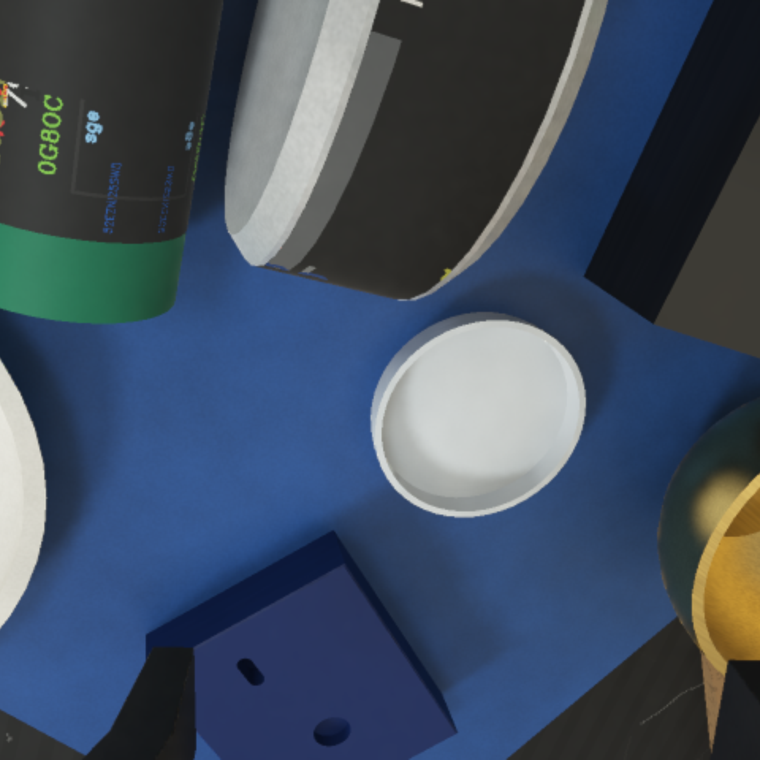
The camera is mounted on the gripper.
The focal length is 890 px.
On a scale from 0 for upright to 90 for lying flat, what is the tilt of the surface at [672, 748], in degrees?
90 deg
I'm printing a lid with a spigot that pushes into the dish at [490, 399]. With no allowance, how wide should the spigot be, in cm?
5.1 centimeters
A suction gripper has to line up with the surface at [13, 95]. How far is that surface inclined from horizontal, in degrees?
27 deg
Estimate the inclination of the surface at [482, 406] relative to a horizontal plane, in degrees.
0 deg
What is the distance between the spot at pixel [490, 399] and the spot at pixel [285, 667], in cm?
8.7 centimeters
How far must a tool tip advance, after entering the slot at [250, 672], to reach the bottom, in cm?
0.7 centimeters
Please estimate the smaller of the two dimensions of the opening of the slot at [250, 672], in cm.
0.4 centimeters
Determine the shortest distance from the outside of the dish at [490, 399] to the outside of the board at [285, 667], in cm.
2.1 centimeters
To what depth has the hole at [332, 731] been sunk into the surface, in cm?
0.4 centimeters
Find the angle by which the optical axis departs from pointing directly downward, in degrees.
28 deg
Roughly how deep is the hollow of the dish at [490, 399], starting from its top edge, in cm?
0.6 centimeters
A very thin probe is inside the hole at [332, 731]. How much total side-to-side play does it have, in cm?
1.0 centimeters
